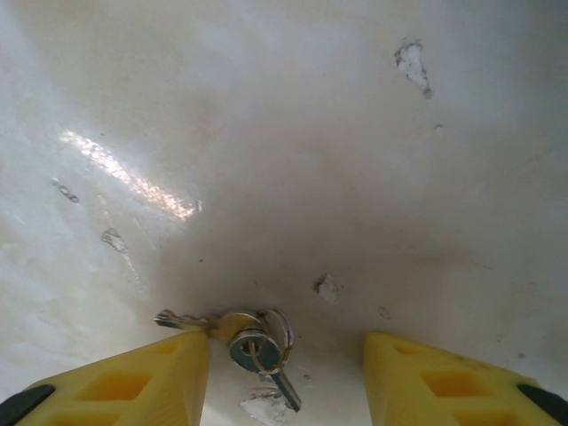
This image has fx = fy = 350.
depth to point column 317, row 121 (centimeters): 8
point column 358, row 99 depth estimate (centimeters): 7
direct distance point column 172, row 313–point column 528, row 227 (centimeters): 9
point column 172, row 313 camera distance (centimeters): 9
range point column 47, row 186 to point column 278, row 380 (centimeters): 8
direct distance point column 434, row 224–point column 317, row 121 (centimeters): 4
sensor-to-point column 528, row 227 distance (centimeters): 8
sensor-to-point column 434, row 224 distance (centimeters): 8
